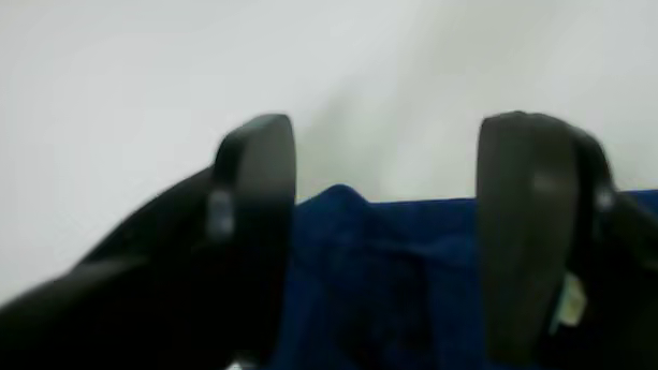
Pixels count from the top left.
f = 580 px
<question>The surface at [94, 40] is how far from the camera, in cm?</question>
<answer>18.7 centimeters</answer>
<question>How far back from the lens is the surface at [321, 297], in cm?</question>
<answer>17.0 centimeters</answer>
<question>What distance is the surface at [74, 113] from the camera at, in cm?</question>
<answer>18.4 centimeters</answer>
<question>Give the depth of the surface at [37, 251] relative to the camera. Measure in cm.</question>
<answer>17.7 centimeters</answer>
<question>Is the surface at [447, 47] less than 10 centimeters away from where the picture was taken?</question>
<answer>Nope</answer>
